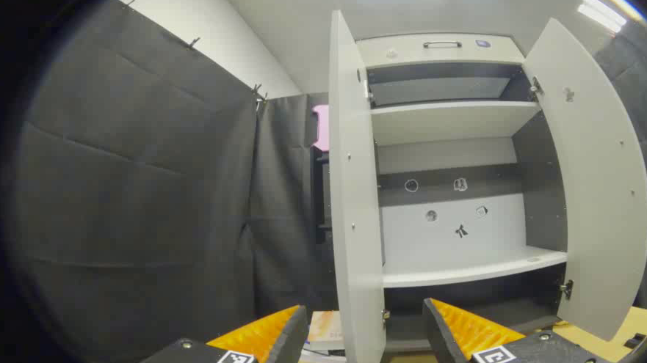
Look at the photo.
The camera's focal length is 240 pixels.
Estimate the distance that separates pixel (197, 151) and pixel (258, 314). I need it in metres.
About 0.941 metres, straight-line.
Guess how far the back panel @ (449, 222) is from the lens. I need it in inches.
Roughly 25.4 inches.
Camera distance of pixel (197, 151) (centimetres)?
The camera is 91.0 centimetres from pixel (197, 151).
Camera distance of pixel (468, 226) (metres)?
It's roughly 0.618 metres from the lens.
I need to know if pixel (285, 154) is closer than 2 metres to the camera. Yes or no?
yes
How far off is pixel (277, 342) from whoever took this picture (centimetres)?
Roughly 9.9 centimetres.
